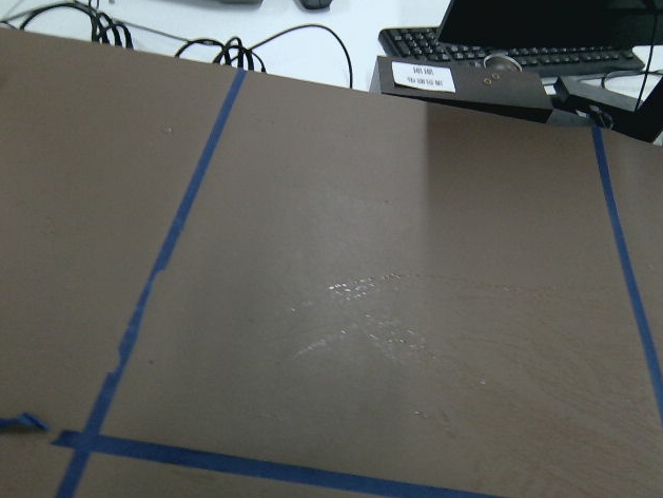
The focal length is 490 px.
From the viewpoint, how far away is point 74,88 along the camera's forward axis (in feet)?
1.593

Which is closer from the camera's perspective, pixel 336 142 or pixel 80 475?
pixel 80 475

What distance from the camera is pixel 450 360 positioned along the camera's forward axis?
1.203 ft

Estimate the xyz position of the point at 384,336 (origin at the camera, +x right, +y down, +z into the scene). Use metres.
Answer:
(0.040, 0.066, 0.372)

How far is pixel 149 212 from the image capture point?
0.411 m

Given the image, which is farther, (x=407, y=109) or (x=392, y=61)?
(x=392, y=61)

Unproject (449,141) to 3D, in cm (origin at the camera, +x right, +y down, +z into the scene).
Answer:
(12.4, -11.2, 51.0)

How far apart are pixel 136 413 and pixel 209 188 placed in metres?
0.199

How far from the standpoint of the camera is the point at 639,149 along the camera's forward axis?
1.782 ft

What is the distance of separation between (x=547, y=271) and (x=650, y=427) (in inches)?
5.52

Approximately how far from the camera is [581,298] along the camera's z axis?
0.416 m

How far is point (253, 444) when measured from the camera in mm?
316

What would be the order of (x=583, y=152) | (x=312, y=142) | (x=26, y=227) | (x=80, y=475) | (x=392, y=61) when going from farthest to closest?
(x=392, y=61)
(x=583, y=152)
(x=312, y=142)
(x=26, y=227)
(x=80, y=475)

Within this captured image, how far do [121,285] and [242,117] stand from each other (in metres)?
0.213

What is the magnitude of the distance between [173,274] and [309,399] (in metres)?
0.143

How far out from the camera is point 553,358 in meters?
0.379

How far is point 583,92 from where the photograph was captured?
2.288 ft

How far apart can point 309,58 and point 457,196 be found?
39.0 cm

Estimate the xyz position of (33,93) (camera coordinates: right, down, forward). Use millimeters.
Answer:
(-290, -151, 474)

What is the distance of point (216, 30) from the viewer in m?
0.748

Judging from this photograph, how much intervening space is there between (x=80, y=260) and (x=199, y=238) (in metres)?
0.090

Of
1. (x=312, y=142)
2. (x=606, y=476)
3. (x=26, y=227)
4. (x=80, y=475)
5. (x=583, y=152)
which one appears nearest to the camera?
(x=80, y=475)
